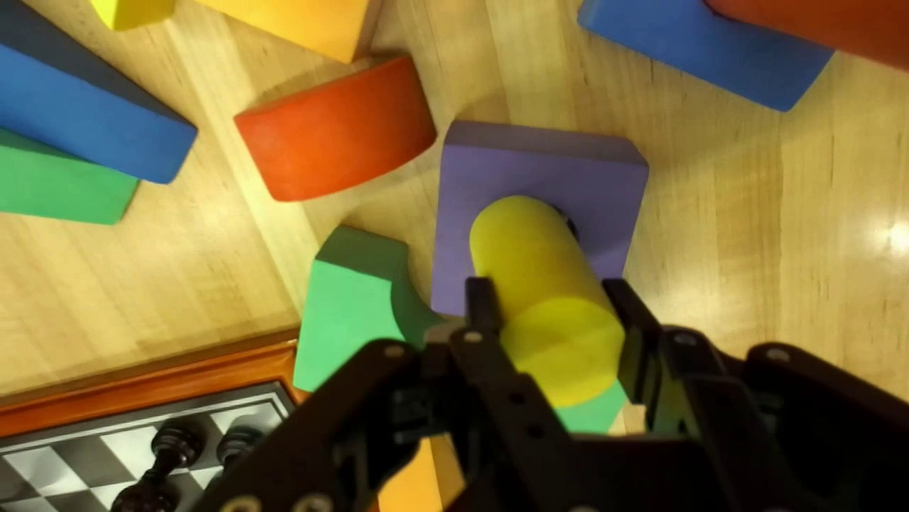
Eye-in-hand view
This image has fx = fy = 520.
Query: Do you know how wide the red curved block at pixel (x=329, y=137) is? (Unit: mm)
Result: Approximately 37 mm
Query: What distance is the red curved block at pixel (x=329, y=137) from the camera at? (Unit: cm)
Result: Approximately 19 cm
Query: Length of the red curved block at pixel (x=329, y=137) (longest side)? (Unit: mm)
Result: Approximately 73 mm
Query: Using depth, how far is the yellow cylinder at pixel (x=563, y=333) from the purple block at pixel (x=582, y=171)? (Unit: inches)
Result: Approximately 3 in
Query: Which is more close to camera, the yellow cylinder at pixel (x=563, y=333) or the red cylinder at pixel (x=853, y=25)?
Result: The red cylinder
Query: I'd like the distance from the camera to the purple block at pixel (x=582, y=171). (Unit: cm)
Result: Approximately 20 cm
